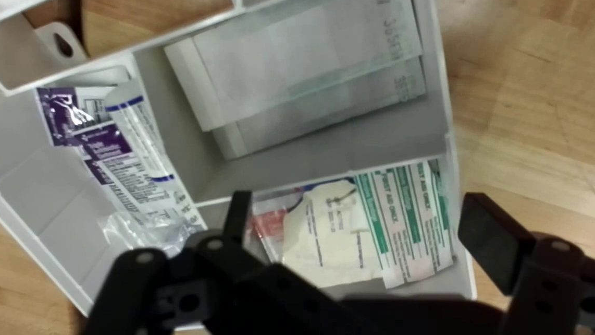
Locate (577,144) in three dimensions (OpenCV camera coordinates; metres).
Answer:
(0.132, -0.011, 0.183)

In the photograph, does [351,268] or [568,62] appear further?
[351,268]

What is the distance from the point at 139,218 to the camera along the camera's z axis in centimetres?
23.1

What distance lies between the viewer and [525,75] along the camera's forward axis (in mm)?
169

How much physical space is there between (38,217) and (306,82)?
0.523 ft

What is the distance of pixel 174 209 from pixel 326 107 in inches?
4.29

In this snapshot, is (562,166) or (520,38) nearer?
(520,38)

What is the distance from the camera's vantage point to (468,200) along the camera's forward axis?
15.7 centimetres

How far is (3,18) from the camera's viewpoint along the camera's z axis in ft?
0.559

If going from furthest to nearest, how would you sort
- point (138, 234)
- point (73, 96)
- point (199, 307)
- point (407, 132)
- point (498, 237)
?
point (138, 234), point (73, 96), point (407, 132), point (498, 237), point (199, 307)

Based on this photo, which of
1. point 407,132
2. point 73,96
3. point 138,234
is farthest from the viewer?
point 138,234

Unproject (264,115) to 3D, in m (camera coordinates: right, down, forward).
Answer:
(-0.016, -0.025, 0.182)

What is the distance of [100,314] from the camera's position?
84mm

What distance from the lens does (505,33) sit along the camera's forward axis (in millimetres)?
160

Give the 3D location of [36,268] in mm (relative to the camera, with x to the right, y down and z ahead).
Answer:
(-199, 77, 286)

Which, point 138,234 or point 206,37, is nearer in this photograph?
point 206,37

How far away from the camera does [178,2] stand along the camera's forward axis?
168mm

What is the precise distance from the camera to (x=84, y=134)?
19.9 centimetres

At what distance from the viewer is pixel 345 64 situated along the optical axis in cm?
16.4

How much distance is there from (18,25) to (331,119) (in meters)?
0.156

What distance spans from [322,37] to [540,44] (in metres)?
0.091

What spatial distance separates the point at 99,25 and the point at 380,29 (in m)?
0.130

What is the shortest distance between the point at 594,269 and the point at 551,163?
0.090 metres
